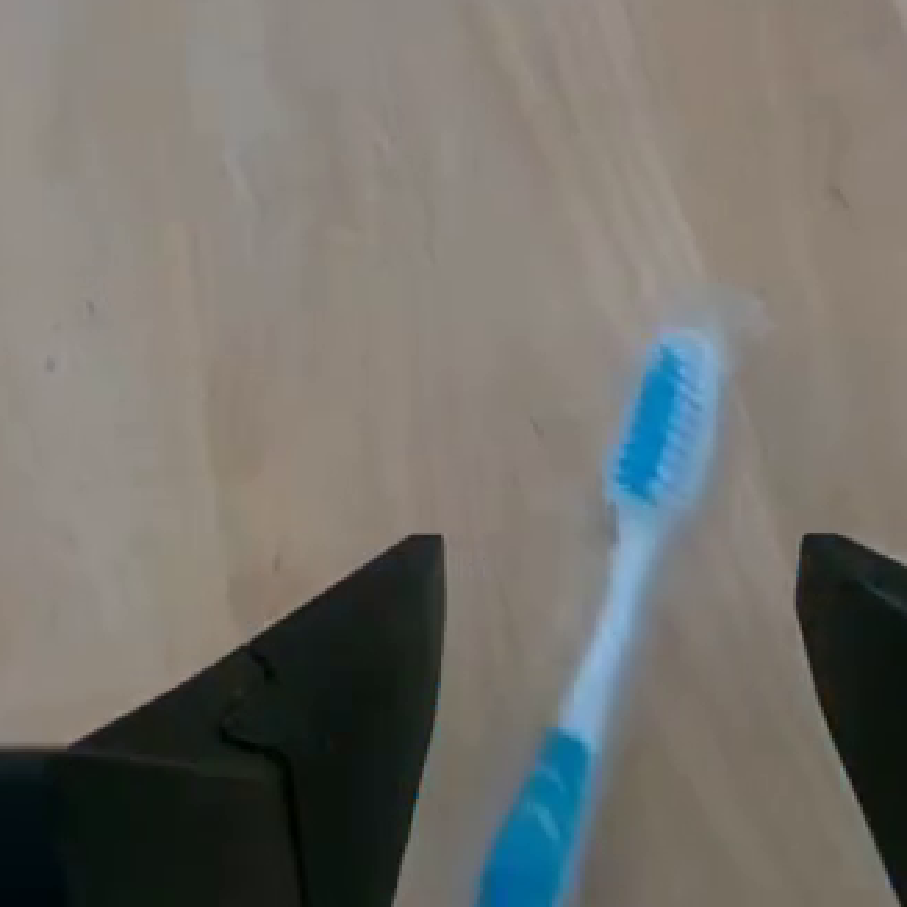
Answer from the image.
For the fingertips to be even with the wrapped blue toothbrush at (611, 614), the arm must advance 0.026 m.
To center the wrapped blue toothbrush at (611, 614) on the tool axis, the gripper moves 0.002 m right and 0.024 m down.
